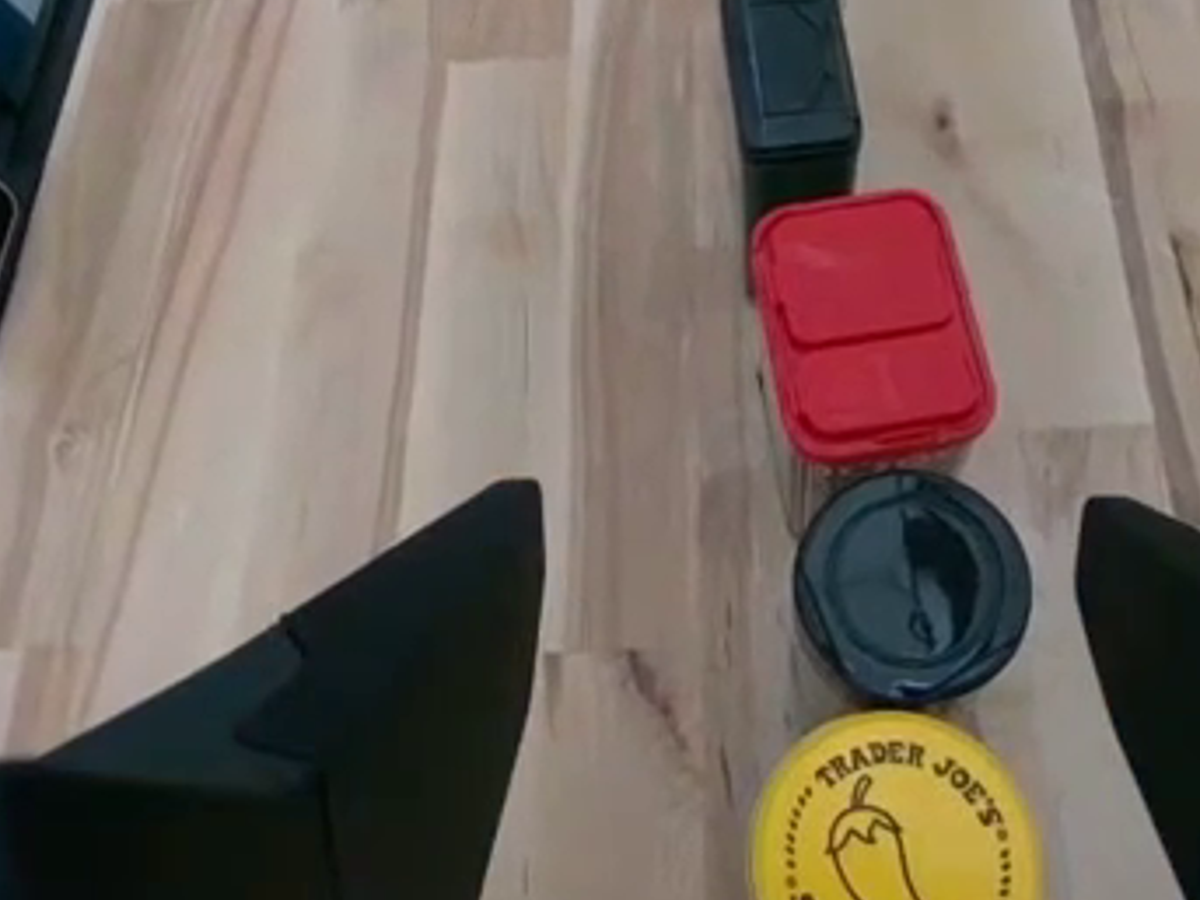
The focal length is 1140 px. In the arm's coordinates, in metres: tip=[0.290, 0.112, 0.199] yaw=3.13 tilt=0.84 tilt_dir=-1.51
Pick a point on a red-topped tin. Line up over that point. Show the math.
Red-topped tin: pixel (883, 376)
Spot straight below the gripper: (824, 714)
Offset right in the picture: about 0.016 m
Offset up in the picture: about 0.076 m
Picture right, in the arm's axes = (cos(yaw), sin(yaw)) = (cos(3.13), sin(3.13)) = (-1.000, 0.012)
Picture up, in the arm's axes = (-sin(yaw), cos(yaw)) = (-0.012, -1.000)
Move = offset right * picture right + offset up * picture up = 0.016 * (-1.000, 0.012) + 0.076 * (-0.012, -1.000) = (-0.017, -0.076) m
New position = tip + move = (0.290, 0.112) + (-0.017, -0.076) = (0.273, 0.036) m
Distance to move = sqrt((-0.017)^2 + (-0.076)^2) = 0.078 m
Already lined up (within 0.02 m)? 0.078 >= 0.02, so no
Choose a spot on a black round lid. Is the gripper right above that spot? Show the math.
Black round lid: pixel (911, 579)
Spot straight below the gripper: (824, 714)
Offset right in the picture: about 0.017 m
Offset up in the picture: about 0.024 m
Picture right, in the arm's axes = (cos(yaw), sin(yaw)) = (cos(3.13), sin(3.13)) = (-1.000, 0.012)
Picture up, in the arm's axes = (-sin(yaw), cos(yaw)) = (-0.012, -1.000)
Move = offset right * picture right + offset up * picture up = 0.017 * (-1.000, 0.012) + 0.024 * (-0.012, -1.000) = (-0.017, -0.024) m
New position = tip + move = (0.290, 0.112) + (-0.017, -0.024) = (0.273, 0.088) m
Distance to move = sqrt((-0.017)^2 + (-0.024)^2) = 0.029 m
Lined up (within 0.02 m)? 0.029 >= 0.02, so no
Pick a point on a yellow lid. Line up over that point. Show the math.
Yellow lid: pixel (897, 845)
Spot straight below the gripper: (824, 714)
Offset right in the picture: about 0.011 m
Offset up in the picture: about -0.022 m
Picture right, in the arm's axes = (cos(yaw), sin(yaw)) = (cos(3.13), sin(3.13)) = (-1.000, 0.012)
Picture up, in the arm's axes = (-sin(yaw), cos(yaw)) = (-0.012, -1.000)
Move = offset right * picture right + offset up * picture up = 0.011 * (-1.000, 0.012) + (-0.022) * (-0.012, -1.000) = (-0.011, 0.022) m
New position = tip + move = (0.290, 0.112) + (-0.011, 0.022) = (0.279, 0.134) m
Distance to move = sqrt((-0.011)^2 + 0.022^2) = 0.025 m
Already lined up (within 0.02 m)? 0.025 >= 0.02, so no
